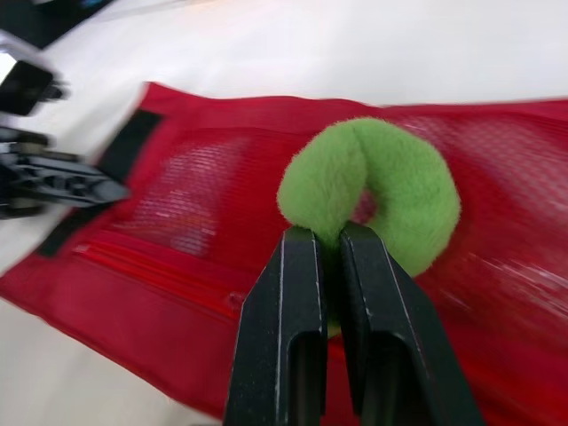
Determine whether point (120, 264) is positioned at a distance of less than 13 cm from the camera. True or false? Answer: false
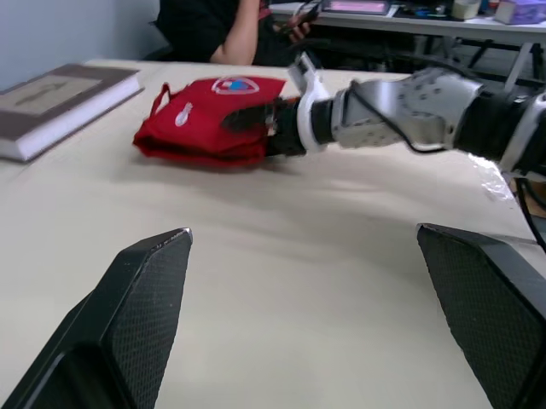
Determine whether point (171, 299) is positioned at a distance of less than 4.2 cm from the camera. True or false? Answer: false
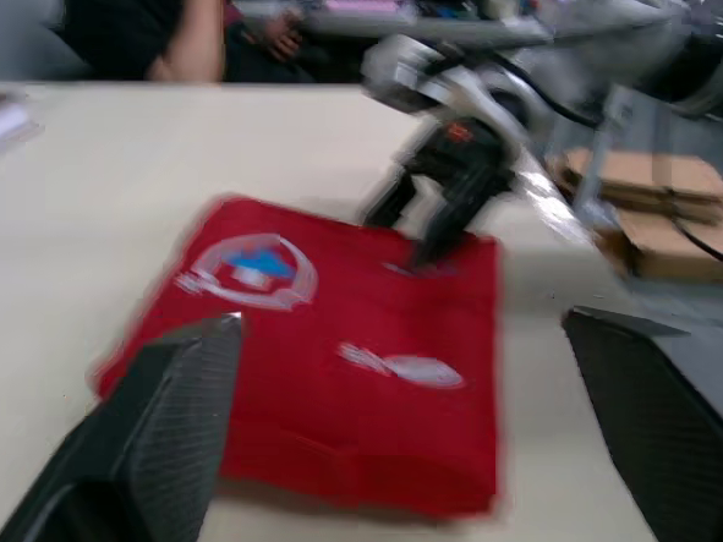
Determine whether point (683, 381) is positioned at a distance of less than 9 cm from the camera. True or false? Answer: true
